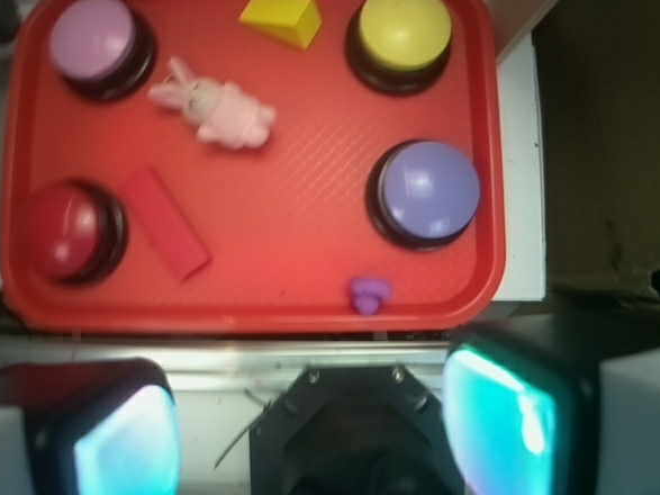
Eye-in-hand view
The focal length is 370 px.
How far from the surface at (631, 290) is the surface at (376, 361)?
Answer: The distance is about 0.214 meters.
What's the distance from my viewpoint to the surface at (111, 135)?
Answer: Estimated at 0.289 meters.
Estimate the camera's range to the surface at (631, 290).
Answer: 0.289 meters.
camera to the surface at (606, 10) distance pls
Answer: 0.270 meters or so.
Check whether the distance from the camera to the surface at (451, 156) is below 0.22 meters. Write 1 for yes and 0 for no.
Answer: 0
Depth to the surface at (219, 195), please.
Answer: It's roughly 0.292 meters from the lens.
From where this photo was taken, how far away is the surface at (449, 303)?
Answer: That's 0.304 meters.
